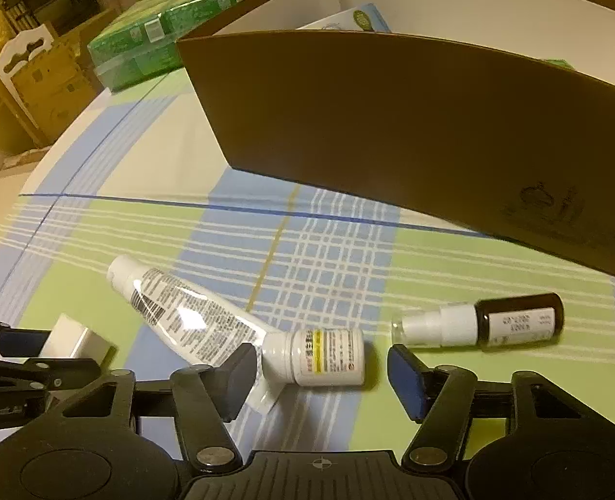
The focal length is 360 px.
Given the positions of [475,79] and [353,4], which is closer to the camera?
[475,79]

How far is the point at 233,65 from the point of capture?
0.196m

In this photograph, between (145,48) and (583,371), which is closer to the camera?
(583,371)

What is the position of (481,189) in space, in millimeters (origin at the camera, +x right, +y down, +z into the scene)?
(97, -35, 185)

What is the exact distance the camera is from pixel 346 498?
46mm

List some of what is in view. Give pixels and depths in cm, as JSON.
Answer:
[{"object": "dark spray bottle", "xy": [491, 323], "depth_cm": 15.4}, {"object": "small white pill bottle", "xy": [322, 356], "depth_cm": 15.7}, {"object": "brown cardboard box", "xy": [419, 137], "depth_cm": 17.9}]

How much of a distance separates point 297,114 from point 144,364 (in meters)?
0.180

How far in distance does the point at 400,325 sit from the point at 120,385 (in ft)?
0.438

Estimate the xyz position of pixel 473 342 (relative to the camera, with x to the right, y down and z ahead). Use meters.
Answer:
(0.080, 0.045, 0.160)

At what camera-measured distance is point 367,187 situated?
23.4cm

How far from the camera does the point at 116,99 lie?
1.522 feet

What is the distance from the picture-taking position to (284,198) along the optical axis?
0.261m

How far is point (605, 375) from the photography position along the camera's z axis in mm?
139

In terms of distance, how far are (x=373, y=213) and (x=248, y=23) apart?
183 millimetres

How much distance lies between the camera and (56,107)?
0.971 m

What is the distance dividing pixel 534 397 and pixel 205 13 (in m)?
0.522

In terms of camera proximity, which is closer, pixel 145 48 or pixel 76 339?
pixel 76 339

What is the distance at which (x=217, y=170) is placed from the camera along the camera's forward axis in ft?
0.979
